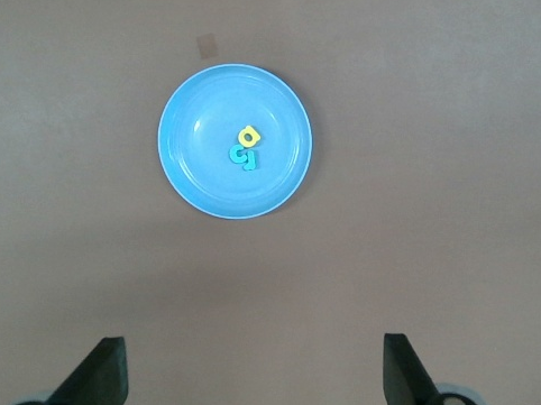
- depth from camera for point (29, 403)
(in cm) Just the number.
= 11.1
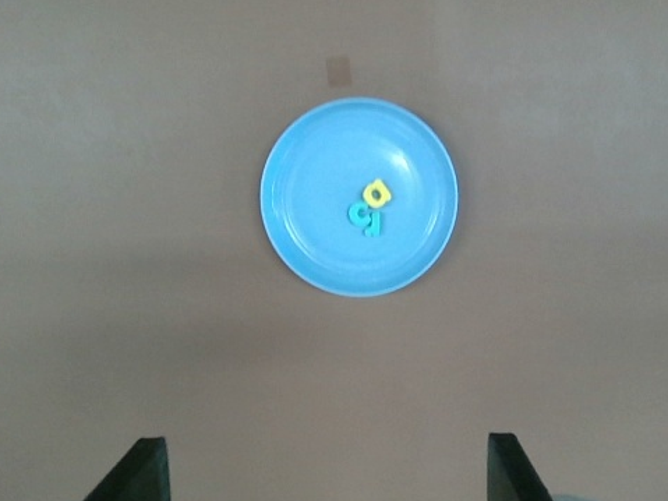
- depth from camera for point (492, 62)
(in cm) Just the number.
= 53.1
